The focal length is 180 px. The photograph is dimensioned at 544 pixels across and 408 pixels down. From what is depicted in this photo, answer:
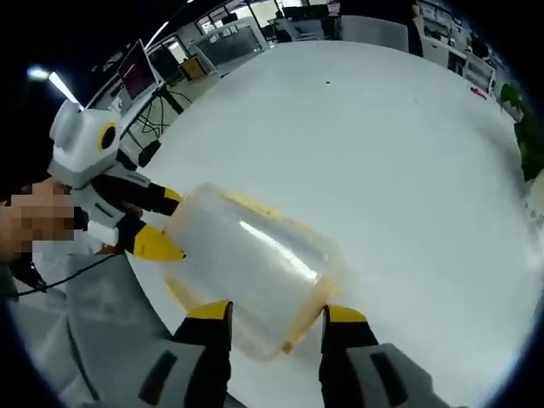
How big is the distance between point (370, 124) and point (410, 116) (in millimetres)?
102

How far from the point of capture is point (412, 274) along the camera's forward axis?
14.5cm

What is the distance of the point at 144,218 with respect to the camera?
1.101ft

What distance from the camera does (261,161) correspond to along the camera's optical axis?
27.4 centimetres

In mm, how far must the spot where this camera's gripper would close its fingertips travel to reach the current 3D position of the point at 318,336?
85

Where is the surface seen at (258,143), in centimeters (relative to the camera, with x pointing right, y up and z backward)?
(-2.5, 12.7, -29.5)

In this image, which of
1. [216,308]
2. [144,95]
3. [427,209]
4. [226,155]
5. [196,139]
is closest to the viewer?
[216,308]

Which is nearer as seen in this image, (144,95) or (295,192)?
(295,192)

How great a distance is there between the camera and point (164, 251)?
131 millimetres

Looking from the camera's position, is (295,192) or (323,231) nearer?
(323,231)

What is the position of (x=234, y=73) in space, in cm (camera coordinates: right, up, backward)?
(-15.8, 58.0, -54.8)

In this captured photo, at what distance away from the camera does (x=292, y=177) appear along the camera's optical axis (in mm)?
243

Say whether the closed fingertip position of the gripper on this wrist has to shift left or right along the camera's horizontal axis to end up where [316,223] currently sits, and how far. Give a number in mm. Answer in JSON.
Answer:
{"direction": "right", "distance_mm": 40}

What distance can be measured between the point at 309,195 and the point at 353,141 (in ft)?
0.38

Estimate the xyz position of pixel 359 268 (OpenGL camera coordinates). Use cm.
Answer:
(9.2, -5.6, -17.1)

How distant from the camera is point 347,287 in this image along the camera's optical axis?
0.548 ft

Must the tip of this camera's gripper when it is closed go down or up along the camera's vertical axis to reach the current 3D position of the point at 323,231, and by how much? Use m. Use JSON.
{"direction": "up", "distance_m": 0.037}

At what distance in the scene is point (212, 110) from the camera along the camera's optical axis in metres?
0.43

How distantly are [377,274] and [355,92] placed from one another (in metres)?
0.35

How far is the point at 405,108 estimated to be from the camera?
0.23 metres

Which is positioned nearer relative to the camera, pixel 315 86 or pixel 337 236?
pixel 337 236

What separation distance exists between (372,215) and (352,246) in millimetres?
46

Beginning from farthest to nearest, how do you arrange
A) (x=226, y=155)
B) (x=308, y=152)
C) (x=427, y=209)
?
(x=226, y=155) > (x=308, y=152) > (x=427, y=209)

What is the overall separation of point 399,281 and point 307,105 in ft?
1.10

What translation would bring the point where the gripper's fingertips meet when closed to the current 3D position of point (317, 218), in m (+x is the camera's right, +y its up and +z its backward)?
(0.042, 0.051, -0.081)

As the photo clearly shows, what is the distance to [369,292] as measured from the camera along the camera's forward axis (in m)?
0.16

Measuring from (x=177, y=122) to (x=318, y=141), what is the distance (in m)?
0.51
